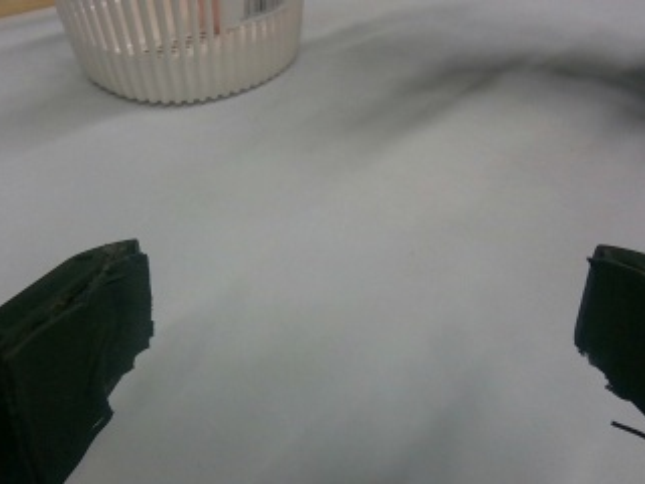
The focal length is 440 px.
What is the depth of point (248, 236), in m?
0.196
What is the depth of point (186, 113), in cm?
25.7
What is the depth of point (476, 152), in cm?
25.2
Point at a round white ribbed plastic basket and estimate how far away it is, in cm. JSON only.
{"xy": [164, 51], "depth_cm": 23.3}
